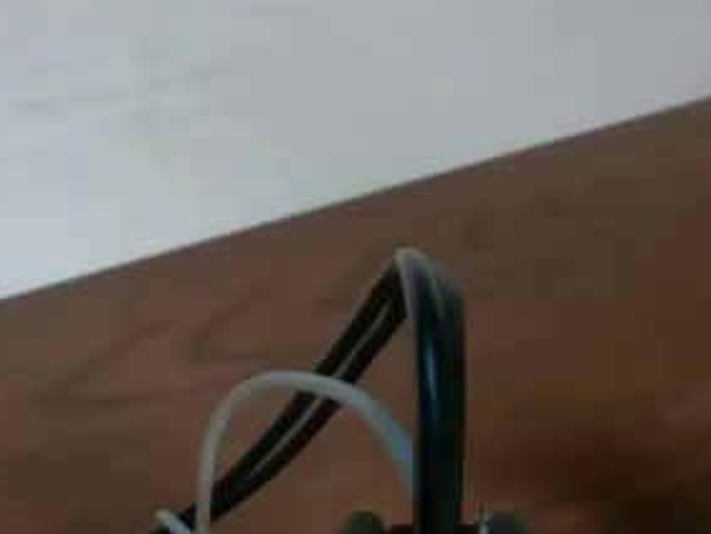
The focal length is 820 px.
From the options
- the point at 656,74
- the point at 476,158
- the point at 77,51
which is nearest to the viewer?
the point at 77,51

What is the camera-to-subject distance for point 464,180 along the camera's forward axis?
29.04 inches

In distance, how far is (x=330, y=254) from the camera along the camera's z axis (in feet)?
2.145

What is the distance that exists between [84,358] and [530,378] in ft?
0.981

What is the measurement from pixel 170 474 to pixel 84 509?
4.9 cm

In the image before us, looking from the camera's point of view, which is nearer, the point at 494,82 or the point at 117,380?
the point at 117,380

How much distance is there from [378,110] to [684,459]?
34.9 centimetres

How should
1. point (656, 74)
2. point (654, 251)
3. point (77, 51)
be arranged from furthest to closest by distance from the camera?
point (656, 74)
point (654, 251)
point (77, 51)

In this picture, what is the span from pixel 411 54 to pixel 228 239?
0.667 ft

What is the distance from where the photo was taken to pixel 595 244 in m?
0.682

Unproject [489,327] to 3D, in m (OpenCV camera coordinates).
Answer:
(0.100, 0.045, 0.601)

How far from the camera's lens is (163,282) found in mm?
618

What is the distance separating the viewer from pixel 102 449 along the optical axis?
507mm

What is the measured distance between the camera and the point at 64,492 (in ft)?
1.587

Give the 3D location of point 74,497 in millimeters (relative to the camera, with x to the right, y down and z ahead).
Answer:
(-157, 130, 481)

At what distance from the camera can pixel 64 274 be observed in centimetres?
60.8

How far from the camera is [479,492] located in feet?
1.616

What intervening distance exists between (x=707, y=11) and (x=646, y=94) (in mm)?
100

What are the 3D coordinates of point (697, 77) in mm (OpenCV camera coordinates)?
(371, -206, 857)

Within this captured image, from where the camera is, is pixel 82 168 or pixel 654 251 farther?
pixel 654 251

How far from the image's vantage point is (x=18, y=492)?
1.584 ft

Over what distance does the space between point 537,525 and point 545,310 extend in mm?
189

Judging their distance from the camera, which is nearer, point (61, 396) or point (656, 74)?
point (61, 396)
